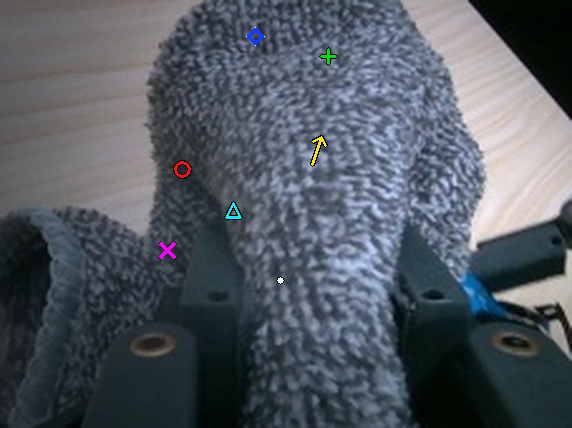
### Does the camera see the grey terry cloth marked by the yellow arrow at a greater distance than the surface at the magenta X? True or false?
False.

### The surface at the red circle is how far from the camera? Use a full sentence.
Measured from the camera, the surface at the red circle is 10.9cm away.

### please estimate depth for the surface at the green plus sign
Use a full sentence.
The distance from the camera to the surface at the green plus sign is 9.6cm.

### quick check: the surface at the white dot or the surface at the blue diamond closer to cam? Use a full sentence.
Of the surface at the white dot and the surface at the blue diamond, the camera is closer to the surface at the white dot.

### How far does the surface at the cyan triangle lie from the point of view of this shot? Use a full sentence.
Relative to the camera, the surface at the cyan triangle sits at a depth of 8.7cm.

